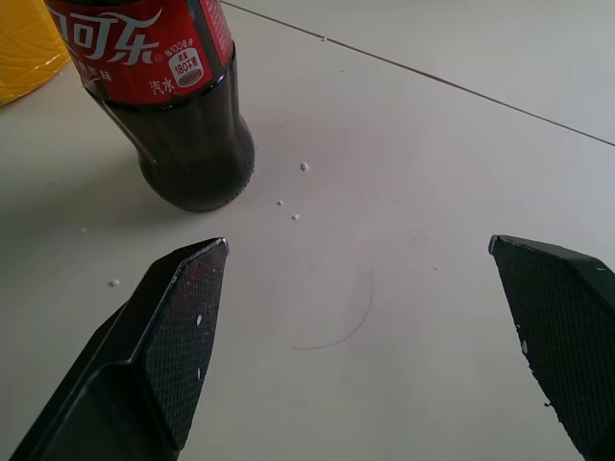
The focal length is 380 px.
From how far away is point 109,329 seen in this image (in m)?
0.063

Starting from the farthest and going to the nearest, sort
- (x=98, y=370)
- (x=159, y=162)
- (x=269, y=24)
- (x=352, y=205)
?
(x=269, y=24) → (x=352, y=205) → (x=159, y=162) → (x=98, y=370)

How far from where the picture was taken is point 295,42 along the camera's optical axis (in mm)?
267

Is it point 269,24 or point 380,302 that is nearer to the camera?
point 380,302

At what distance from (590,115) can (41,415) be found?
0.307 m

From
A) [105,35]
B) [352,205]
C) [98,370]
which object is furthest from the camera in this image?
[352,205]

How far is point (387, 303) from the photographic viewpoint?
0.602 ft

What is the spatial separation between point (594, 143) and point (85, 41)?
27.2cm

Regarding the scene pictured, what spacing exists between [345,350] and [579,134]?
20.0cm

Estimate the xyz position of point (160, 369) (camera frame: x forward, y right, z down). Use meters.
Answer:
(0.062, -0.024, 0.023)

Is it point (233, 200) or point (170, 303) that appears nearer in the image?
point (170, 303)

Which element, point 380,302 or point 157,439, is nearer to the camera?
point 157,439

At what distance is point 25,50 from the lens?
0.685ft

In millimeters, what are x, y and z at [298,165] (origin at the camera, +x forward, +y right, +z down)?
(219, -3, -37)

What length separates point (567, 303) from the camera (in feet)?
0.234

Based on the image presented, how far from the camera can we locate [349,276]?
0.190m

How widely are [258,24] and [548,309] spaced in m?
0.274

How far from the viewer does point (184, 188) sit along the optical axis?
0.179 metres

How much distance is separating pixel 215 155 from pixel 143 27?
66mm

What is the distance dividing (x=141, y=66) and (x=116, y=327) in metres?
0.090

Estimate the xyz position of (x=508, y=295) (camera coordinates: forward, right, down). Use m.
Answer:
(0.093, 0.051, 0.016)

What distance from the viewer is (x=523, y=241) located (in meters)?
0.093

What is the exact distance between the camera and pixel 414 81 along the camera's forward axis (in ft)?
0.825
